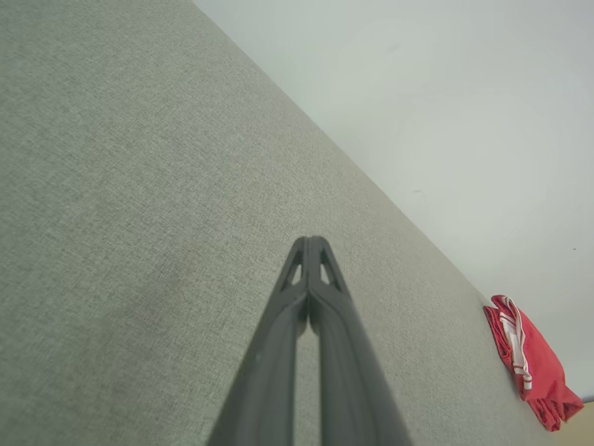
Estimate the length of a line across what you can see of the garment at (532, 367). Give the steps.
Physical size ~ 22.3 cm
Edges: (493, 297), (563, 420)
Size in pixels = sqrt((563 - 493)**2 + (420 - 297)**2) = 142 px
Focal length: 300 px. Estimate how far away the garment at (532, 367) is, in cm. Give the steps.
Depth = focal length * physical size / size in pixels = 300 * 22.3 / 142 = 47.1 cm
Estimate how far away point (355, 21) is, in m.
0.47
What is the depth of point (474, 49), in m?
0.47
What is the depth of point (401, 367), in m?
0.25
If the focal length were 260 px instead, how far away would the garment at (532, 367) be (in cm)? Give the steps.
Depth = focal length * physical size / size in pixels = 260 * 22.3 / 142 = 40.8 cm
